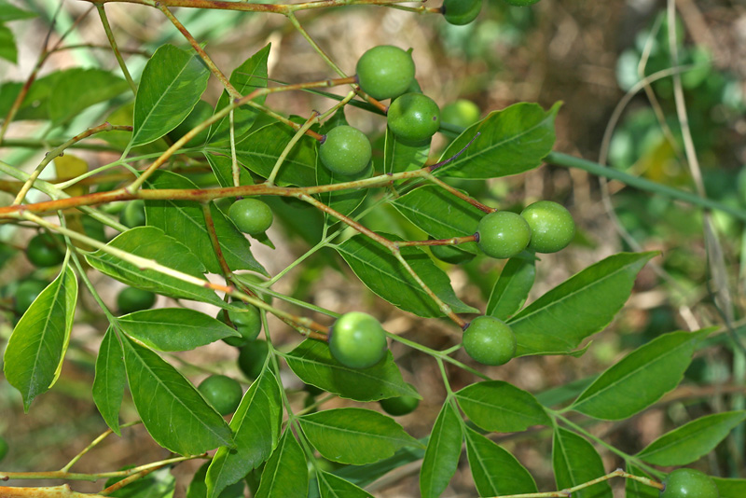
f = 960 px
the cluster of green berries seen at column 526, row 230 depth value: 23.3 centimeters.
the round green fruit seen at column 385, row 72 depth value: 23.0 centimeters.
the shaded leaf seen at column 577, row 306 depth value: 25.4 centimeters.
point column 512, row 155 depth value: 23.8 centimeters.
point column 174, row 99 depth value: 24.0 centimeters.
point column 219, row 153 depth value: 24.6 centimeters.
